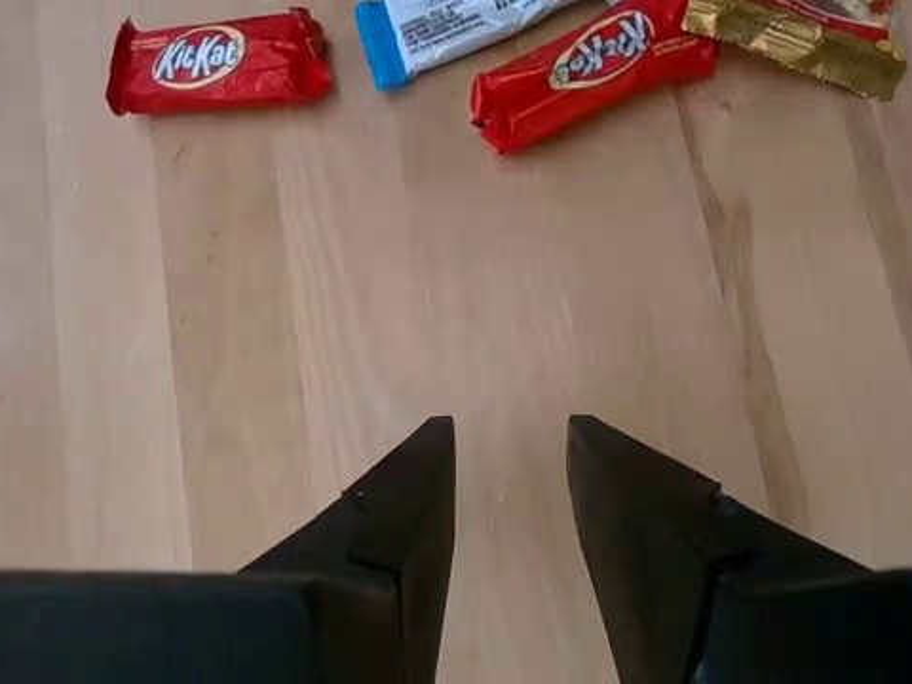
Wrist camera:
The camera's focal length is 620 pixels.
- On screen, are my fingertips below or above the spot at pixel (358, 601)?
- The fingertips appear above the spot at pixel (358, 601) in the shot.
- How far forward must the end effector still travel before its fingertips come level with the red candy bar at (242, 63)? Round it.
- Moving straight along its axis, the tool tip reaches the level of the red candy bar at (242, 63) after 14 cm.
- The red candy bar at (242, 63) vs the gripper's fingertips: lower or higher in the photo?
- In the photo, the red candy bar at (242, 63) appears higher than the gripper's fingertips.
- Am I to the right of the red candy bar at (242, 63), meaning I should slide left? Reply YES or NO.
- YES
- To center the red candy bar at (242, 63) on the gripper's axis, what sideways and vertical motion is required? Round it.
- The alignment correction needed for the red candy bar at (242, 63) in the gripper's frame is 9 cm left and 8 cm up.
